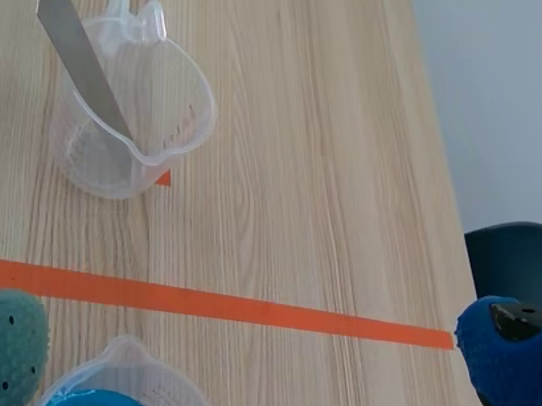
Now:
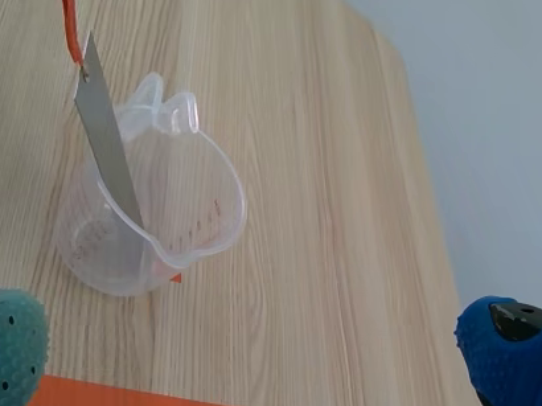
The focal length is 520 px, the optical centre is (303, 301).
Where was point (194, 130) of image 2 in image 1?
[163, 38]
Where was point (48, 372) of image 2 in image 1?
[56, 266]
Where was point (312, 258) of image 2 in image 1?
[299, 160]
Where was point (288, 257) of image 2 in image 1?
[275, 159]
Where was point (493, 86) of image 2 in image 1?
out of view
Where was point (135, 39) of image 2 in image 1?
out of view
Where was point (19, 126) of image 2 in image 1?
[7, 48]
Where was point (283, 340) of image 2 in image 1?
[271, 236]
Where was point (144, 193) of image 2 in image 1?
[128, 104]
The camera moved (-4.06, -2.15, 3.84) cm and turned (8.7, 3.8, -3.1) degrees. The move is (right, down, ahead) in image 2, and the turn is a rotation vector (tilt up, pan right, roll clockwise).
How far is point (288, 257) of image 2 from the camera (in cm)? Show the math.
Match in image 1: (275, 159)
Lens distortion: small
Corrected for the turn = (275, 159) rotated by (-8.7, -3.8, 3.1) degrees = (247, 238)
Disparity in x = 247 − 288 = -41 px
Pixels from centre = 247 − 303 = -56 px
Depth = (focal length × move right − pixels from centre × move ahead) ÷ disparity = (520 × (-4.06) − (-56) × 3.84) ÷ (-41) = (-2111.2 − (-215.04)) ÷ (-41) = -1896.16 ÷ (-41) = 46.2 cm
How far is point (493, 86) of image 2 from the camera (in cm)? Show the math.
Match in image 1: out of view, so can't triangulate
Depth ≈ 95.4 cm
